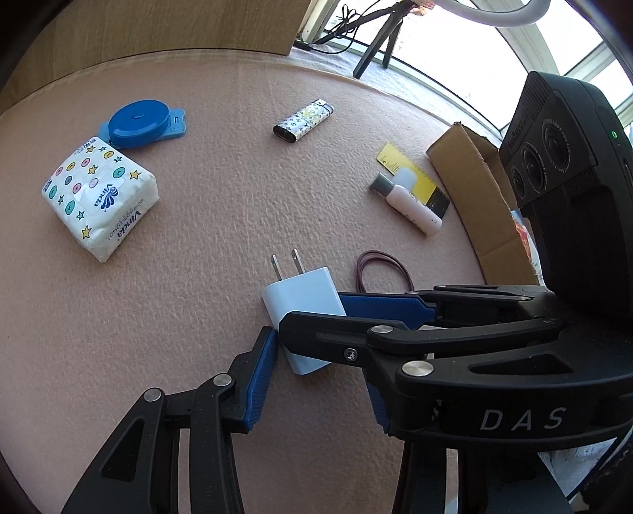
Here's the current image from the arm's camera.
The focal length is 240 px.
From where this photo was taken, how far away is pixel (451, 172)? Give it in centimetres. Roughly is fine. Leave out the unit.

24

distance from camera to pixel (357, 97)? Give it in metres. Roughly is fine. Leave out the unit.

0.26

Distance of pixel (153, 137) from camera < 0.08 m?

no

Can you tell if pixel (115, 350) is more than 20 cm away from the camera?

no

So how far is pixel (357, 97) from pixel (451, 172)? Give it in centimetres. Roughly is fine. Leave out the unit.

16

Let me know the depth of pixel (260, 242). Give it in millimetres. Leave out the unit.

142

